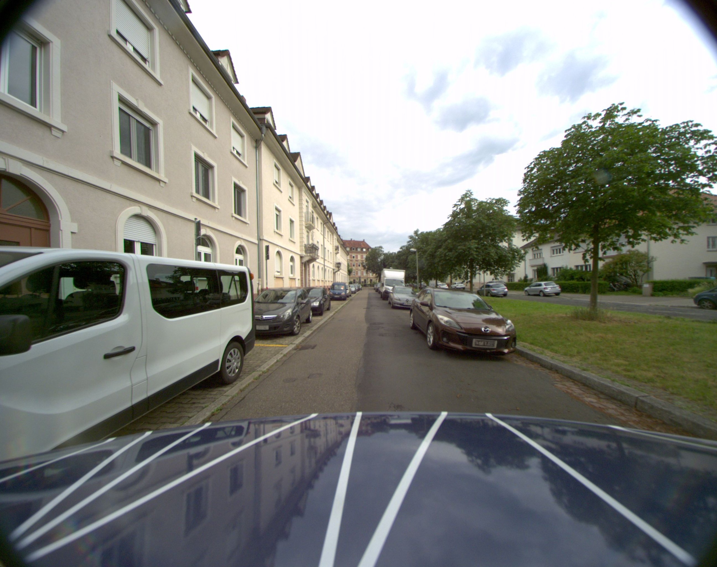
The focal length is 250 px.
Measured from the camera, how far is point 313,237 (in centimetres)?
2404

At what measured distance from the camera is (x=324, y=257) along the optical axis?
1354 inches

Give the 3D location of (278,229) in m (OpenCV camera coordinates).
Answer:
(-5.70, -3.96, 17.64)

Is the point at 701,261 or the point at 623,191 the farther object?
the point at 701,261

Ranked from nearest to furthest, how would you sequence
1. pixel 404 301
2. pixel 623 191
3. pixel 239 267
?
pixel 623 191 → pixel 239 267 → pixel 404 301

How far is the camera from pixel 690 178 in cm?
710

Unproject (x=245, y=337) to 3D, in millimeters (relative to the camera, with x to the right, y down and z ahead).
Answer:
(-2059, 930, 4546)

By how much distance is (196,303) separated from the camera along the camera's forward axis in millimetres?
4218

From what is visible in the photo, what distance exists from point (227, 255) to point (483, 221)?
50.7ft

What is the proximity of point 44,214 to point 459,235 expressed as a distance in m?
19.5

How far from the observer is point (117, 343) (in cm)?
226

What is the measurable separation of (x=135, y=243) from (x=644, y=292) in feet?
104

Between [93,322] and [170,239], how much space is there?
726 cm

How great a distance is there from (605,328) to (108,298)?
9.59 metres

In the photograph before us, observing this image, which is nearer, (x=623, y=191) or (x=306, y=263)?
(x=623, y=191)

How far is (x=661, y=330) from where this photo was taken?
19.7 ft

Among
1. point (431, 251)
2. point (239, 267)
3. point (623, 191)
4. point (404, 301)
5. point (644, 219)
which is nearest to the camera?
point (623, 191)

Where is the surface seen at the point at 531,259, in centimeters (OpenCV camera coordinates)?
(2708, -426, 3976)

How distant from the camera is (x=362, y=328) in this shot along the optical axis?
9294mm

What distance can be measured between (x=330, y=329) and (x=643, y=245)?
3173 cm

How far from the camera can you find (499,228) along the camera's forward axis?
1665cm

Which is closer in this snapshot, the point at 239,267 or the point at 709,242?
the point at 239,267

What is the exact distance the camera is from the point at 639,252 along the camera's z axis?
74.6 feet
